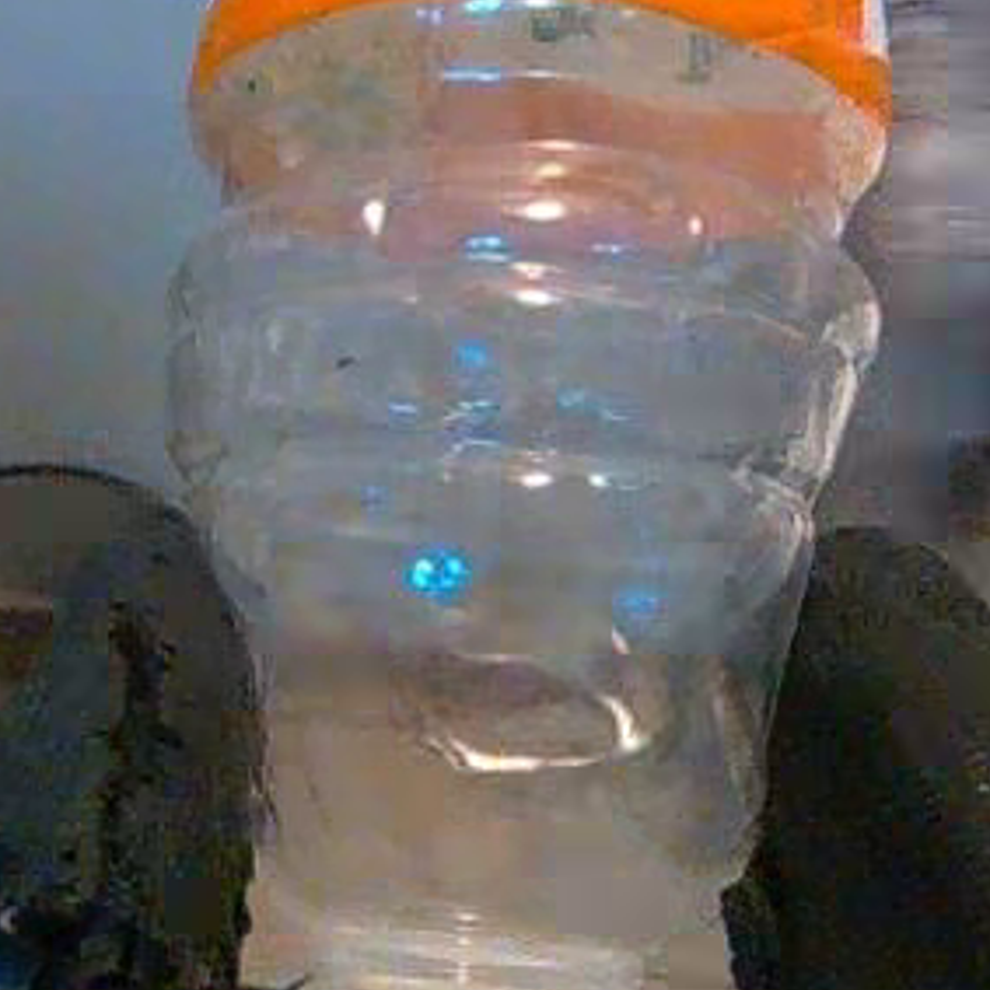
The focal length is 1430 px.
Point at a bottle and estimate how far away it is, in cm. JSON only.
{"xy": [522, 348], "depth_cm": 7.8}
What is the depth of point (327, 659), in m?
0.083
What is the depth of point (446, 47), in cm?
7.9
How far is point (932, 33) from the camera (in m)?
0.494
